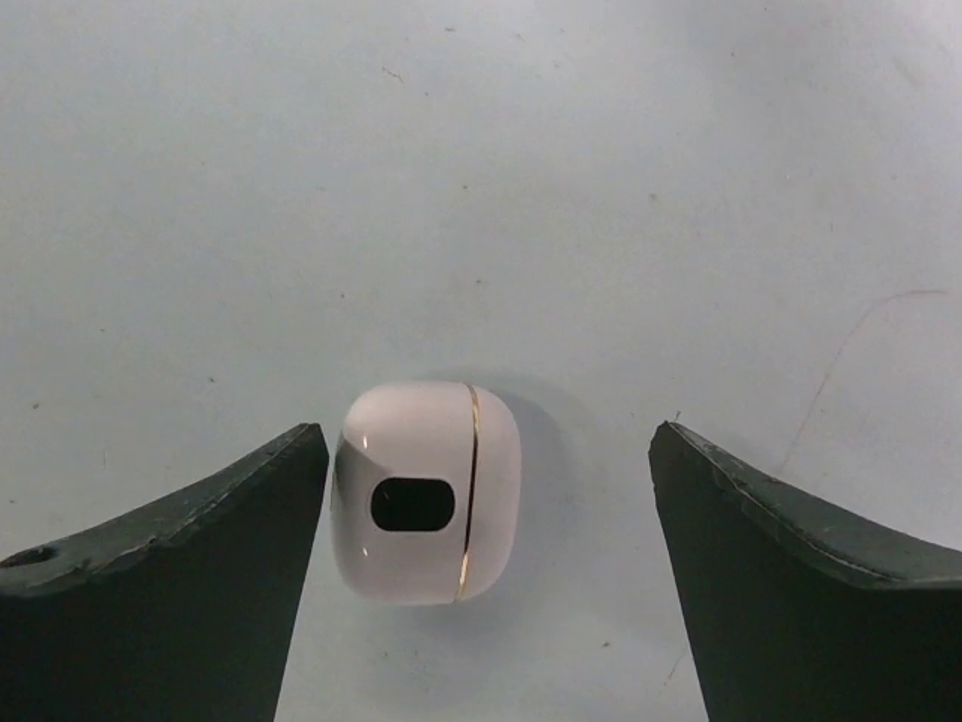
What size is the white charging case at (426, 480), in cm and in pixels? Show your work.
Real size ≈ 5.2 cm
Edges: (426, 382), (426, 603)
Size in the image = 603 − 382 = 221 px
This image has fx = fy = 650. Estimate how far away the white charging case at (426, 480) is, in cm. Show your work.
Distance = focal length × real size / size in the image = 650 × 5.2 / 221 = 15.3 cm
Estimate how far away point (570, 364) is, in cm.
18.0
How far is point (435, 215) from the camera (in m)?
0.17
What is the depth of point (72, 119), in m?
0.14
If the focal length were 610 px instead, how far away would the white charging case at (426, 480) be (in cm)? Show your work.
Distance = focal length × real size / size in the image = 610 × 5.2 / 221 = 14.4 cm
